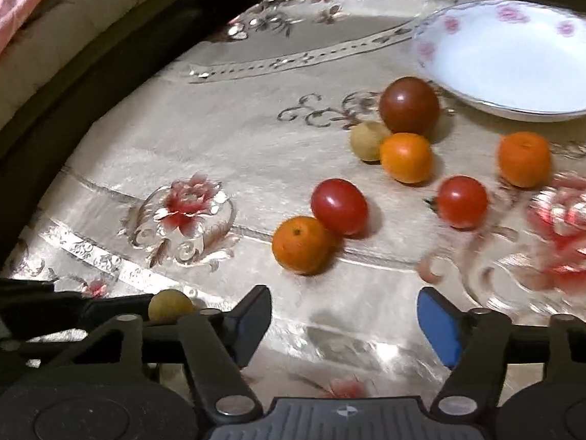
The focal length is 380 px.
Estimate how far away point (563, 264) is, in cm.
17.7
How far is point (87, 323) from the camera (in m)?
0.146
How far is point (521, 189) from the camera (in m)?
0.213
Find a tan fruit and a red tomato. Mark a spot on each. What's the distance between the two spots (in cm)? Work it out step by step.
Tan fruit: pixel (367, 143), depth ≈ 23.5 cm
Red tomato: pixel (338, 206), depth ≈ 20.1 cm
Difference in the image plane ≈ 4.3 cm
Depth difference = 23.5 - 20.1 = 3.4 cm
Distance = √(difference in the image plane² + depth difference²) = √(4.3² + 3.4²) = 5.5 cm
